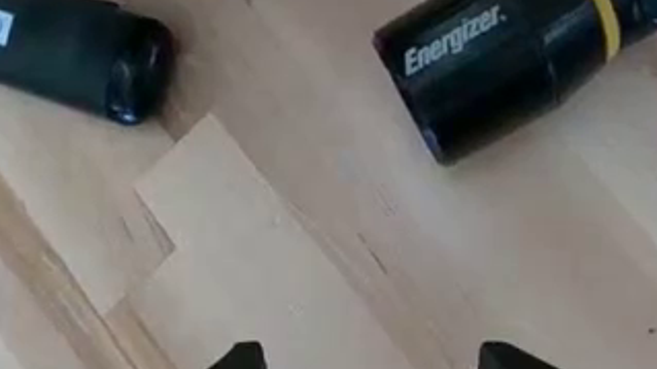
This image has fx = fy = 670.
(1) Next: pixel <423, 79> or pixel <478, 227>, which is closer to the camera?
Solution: pixel <423, 79>
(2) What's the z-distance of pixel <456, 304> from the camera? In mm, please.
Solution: 229
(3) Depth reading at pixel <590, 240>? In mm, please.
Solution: 219
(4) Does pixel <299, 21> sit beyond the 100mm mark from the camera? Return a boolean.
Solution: true
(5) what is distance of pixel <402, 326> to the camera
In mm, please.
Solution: 232
